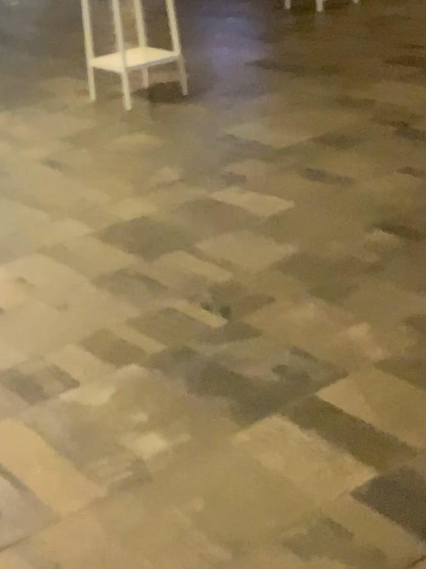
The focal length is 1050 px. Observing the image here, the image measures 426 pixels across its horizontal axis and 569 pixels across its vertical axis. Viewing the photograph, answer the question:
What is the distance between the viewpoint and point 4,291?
13.8 feet

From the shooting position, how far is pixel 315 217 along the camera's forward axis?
4630 mm

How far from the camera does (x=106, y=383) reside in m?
3.44

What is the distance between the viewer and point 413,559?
2.50 m

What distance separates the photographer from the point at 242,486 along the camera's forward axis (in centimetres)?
285

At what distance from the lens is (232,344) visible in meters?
3.60

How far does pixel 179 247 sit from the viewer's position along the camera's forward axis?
4.46 metres

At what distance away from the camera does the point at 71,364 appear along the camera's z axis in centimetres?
358

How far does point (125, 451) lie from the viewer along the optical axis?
121 inches
